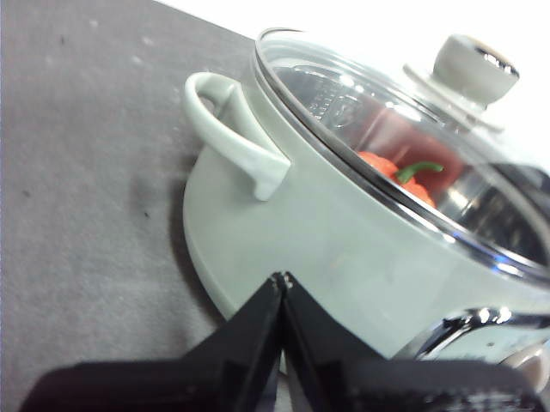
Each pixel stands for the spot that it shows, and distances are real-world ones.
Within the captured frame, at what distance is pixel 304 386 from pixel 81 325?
0.159 meters

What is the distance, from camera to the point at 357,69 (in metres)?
0.327

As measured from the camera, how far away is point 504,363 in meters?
0.191

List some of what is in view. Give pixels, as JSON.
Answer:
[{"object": "glass lid", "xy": [387, 129]}, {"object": "pumpkin", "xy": [400, 176]}]

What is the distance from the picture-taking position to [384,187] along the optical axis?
156mm

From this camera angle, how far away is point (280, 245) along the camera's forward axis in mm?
186

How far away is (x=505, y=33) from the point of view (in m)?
0.800

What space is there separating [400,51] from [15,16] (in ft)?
2.460

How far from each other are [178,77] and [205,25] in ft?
0.879

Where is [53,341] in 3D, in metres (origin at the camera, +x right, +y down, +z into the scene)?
(-0.110, 0.065, 0.189)

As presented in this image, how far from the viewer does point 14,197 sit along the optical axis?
238 millimetres

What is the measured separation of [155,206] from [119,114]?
0.120m

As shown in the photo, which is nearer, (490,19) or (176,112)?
(176,112)

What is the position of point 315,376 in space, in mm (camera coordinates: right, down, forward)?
(6, 32, 73)

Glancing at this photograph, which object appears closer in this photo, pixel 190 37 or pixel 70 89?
pixel 70 89

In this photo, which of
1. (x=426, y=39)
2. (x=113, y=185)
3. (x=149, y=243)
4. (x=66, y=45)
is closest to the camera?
(x=149, y=243)

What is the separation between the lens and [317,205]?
0.169 m

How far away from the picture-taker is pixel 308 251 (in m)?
0.178
